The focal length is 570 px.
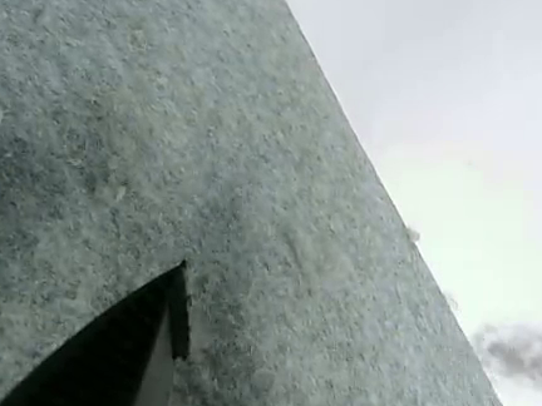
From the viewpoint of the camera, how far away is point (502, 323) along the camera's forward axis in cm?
45.7

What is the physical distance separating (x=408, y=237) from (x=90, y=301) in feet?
1.02

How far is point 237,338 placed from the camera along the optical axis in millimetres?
258

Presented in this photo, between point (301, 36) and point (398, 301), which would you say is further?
point (301, 36)

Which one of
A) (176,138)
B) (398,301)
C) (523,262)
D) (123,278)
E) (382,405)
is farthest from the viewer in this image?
(523,262)

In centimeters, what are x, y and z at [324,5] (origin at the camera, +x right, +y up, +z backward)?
(4.2, 15.8, -45.9)

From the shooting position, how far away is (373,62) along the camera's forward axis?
1.486 ft

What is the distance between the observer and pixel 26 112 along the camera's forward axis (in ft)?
0.71

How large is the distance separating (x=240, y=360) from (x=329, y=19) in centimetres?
30.6

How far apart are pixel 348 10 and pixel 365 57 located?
0.127 feet

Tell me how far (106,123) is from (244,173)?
93mm

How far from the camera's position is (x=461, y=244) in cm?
45.6

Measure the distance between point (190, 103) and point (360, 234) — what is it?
16.1 centimetres

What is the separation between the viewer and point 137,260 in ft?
0.75

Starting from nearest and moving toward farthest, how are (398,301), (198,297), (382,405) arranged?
1. (198,297)
2. (382,405)
3. (398,301)

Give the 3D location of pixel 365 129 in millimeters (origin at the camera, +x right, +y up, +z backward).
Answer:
(76, 60, -467)

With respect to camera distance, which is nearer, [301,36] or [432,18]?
[432,18]

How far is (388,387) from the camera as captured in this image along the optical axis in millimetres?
344

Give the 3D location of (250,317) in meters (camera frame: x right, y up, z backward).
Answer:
(-0.010, -0.055, -0.271)

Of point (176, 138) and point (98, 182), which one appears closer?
point (98, 182)

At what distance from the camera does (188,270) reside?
252 mm

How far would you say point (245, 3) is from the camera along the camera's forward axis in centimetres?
40.9

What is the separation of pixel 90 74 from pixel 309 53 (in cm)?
24.5
